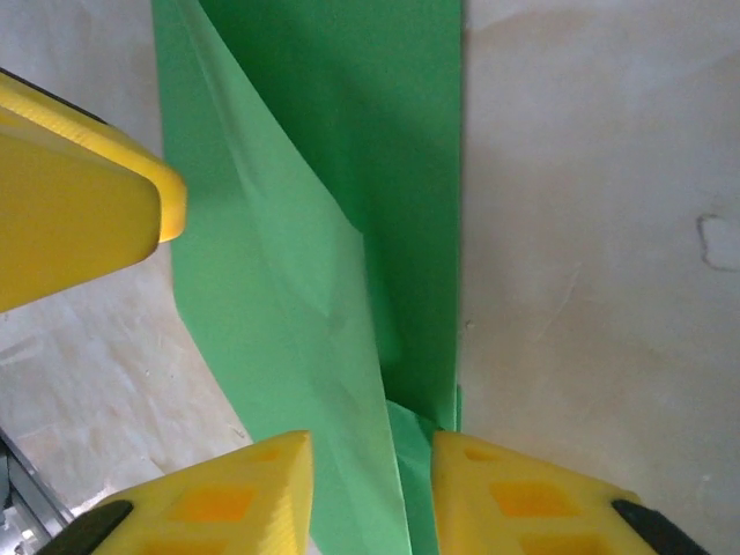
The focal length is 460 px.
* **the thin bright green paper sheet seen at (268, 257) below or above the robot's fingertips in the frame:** above
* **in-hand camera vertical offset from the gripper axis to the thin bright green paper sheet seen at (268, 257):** up: 2.6 cm
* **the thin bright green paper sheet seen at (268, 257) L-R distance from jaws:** left: 2.7 cm
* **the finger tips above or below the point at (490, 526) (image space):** above
